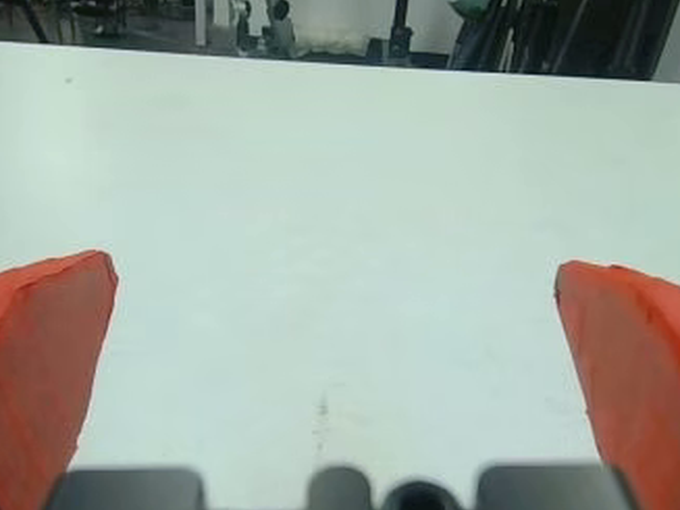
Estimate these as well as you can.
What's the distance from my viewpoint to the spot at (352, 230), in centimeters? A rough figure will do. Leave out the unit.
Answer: 33
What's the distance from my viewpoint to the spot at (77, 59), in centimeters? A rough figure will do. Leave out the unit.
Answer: 56
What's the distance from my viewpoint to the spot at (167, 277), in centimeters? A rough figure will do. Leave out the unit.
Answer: 27
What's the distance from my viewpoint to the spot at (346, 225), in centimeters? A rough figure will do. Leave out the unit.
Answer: 33
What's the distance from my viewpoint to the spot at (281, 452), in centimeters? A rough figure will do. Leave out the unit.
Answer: 19
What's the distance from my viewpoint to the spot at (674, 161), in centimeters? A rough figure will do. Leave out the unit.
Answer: 48
